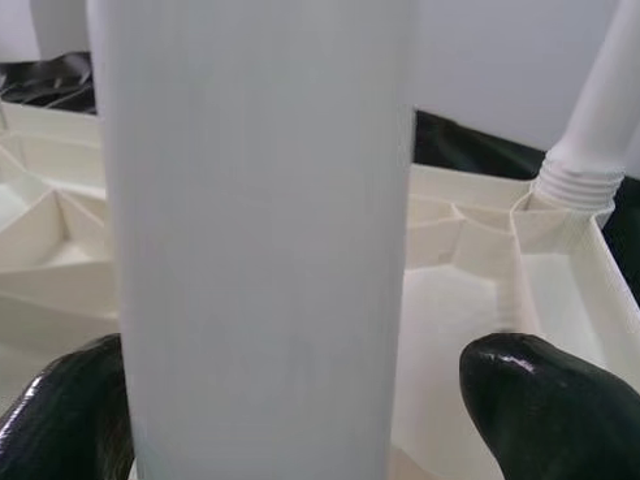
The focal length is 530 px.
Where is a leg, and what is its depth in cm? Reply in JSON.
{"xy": [260, 327], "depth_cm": 5.9}
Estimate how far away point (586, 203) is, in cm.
28.5
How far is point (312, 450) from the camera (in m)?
0.064
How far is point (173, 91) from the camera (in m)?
0.056
